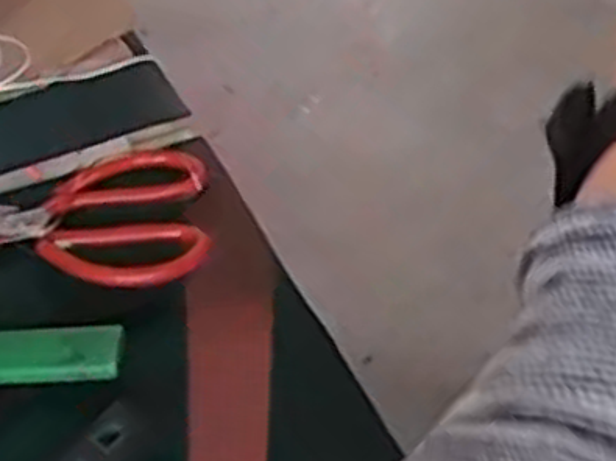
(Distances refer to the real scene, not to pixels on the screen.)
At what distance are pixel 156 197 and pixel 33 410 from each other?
0.144 meters

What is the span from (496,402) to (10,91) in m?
0.502

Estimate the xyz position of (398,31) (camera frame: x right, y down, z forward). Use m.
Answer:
(0.158, -0.349, 1.916)

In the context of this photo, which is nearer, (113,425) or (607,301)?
(607,301)

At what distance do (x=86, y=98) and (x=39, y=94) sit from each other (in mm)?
29

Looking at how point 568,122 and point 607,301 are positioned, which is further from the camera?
point 568,122

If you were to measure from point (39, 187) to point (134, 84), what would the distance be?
110 mm

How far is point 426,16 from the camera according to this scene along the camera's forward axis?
6.355ft

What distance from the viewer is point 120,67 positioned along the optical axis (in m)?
0.665

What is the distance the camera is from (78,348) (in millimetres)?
489

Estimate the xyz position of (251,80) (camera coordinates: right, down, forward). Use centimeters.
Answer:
(-9.7, -25.9, 187.0)

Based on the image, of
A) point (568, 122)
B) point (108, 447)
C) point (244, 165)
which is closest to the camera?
point (568, 122)

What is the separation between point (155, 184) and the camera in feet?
1.914

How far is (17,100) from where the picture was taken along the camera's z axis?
64.8cm

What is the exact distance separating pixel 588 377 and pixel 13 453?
320mm

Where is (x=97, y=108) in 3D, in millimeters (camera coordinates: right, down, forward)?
(-128, -74, 652)

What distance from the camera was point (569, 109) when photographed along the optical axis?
26.8 cm

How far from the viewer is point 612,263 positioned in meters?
0.227

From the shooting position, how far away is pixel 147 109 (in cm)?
66.2

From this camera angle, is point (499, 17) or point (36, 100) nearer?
point (36, 100)

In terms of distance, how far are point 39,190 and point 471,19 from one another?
1478 mm

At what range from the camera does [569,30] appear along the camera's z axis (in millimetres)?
1989

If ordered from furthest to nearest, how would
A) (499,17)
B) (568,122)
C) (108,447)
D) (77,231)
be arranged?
(499,17), (77,231), (108,447), (568,122)
